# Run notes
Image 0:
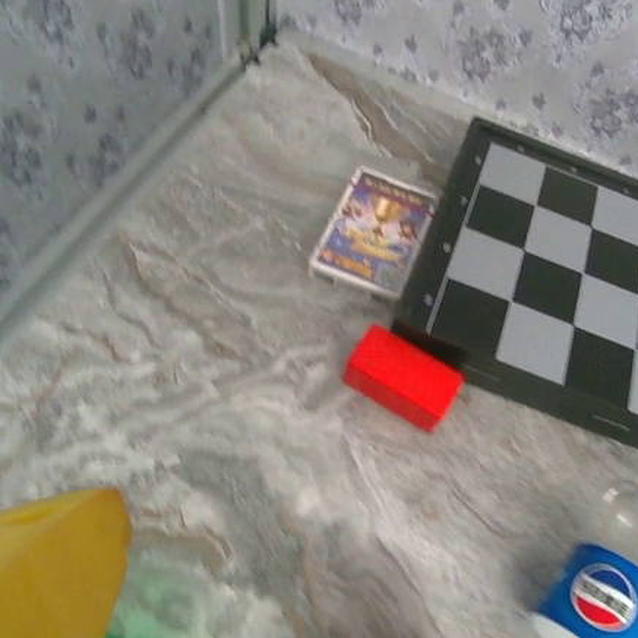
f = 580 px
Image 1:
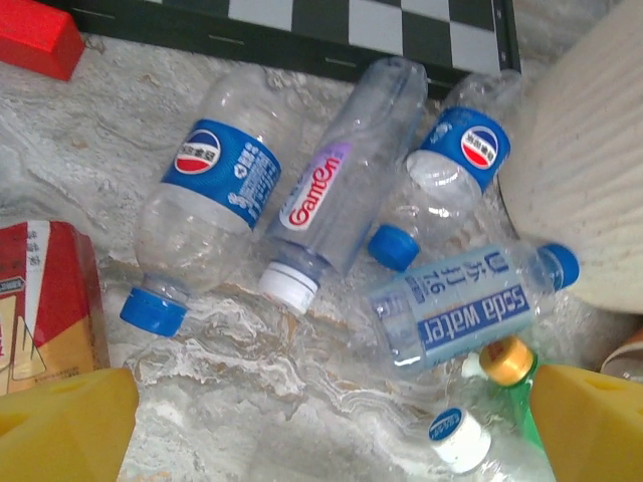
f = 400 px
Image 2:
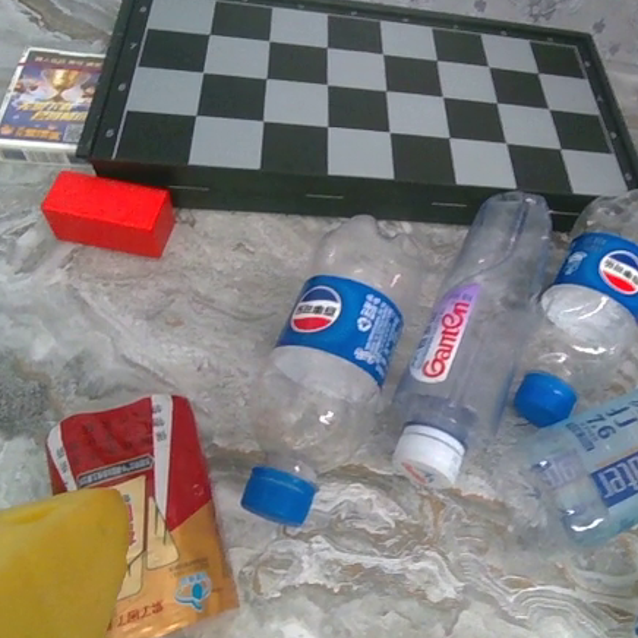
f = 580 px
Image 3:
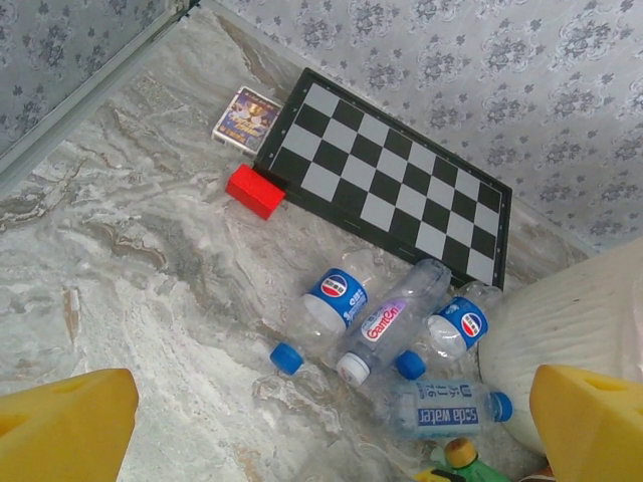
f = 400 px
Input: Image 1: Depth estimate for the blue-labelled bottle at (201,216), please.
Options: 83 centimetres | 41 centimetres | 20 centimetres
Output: 20 centimetres
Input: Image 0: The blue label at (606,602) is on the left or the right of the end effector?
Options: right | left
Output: right
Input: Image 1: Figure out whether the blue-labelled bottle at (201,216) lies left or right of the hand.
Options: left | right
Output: left
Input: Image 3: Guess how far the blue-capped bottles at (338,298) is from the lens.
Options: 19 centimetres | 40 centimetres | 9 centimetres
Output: 40 centimetres
